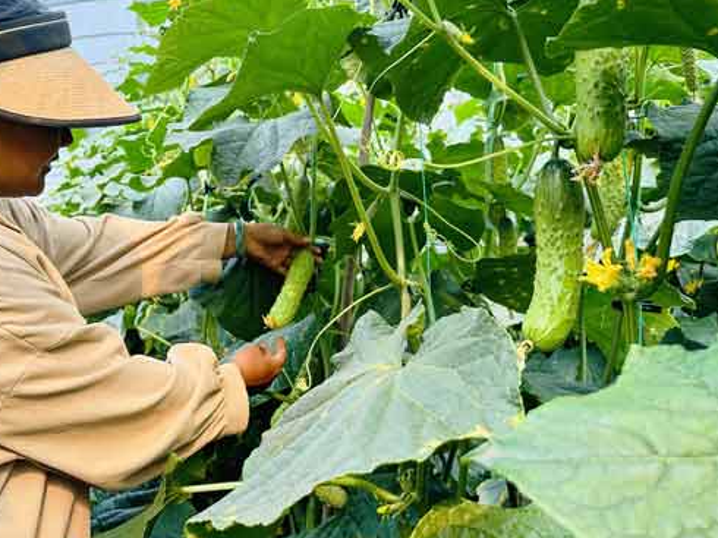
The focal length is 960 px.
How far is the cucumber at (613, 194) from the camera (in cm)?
83.5
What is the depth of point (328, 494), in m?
0.96
